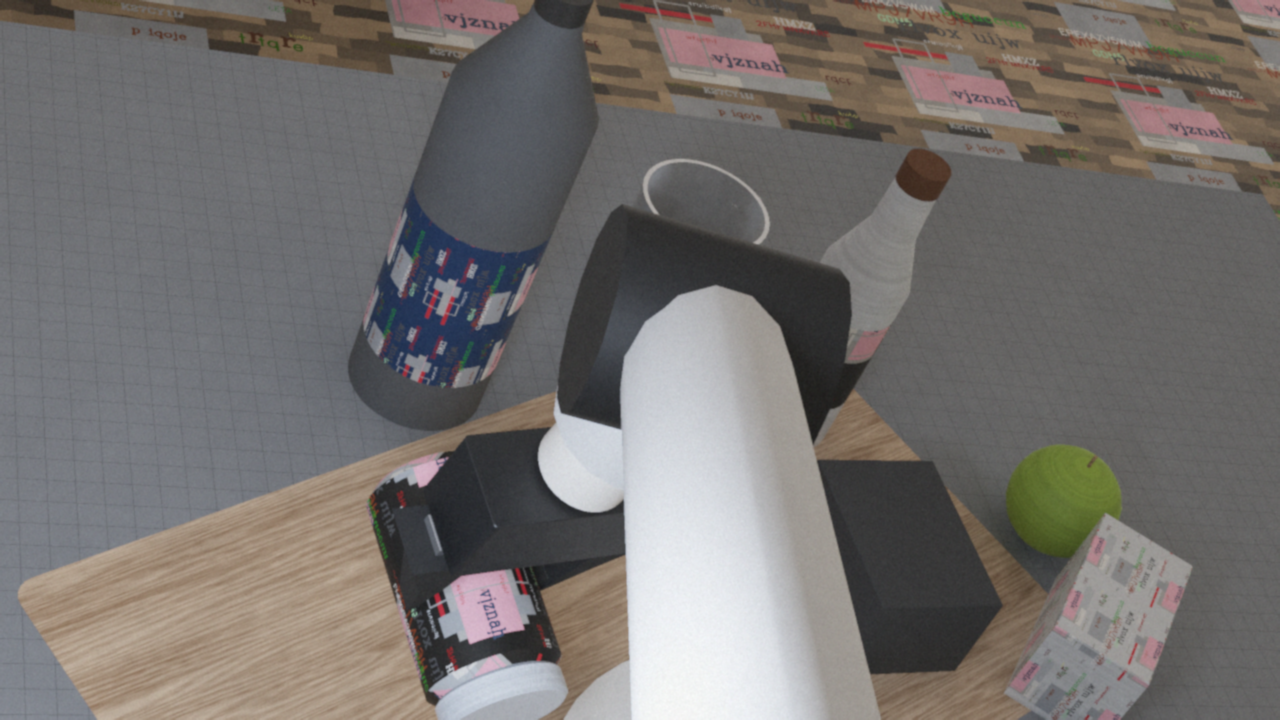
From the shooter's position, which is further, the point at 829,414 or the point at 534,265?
the point at 829,414

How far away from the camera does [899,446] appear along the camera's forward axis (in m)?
1.442

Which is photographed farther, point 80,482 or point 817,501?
point 80,482

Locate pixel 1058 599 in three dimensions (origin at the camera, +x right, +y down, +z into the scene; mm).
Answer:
(266, 153, 1321)

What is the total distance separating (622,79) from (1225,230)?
110.2cm

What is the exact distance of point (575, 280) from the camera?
144.7 cm

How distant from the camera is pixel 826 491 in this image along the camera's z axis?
1.286 m

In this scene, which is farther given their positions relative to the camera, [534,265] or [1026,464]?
[1026,464]

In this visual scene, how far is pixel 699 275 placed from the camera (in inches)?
31.58

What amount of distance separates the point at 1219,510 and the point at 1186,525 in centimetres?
4.1

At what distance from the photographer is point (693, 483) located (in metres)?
0.638

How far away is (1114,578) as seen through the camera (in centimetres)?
131.1

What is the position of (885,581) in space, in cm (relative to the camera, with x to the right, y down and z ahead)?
(14.7, 13.2, 124.0)

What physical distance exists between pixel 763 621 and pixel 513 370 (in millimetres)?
821

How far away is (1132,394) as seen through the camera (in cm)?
158.0

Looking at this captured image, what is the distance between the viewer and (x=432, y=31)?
2657mm

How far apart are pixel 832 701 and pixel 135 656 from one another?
0.667 m
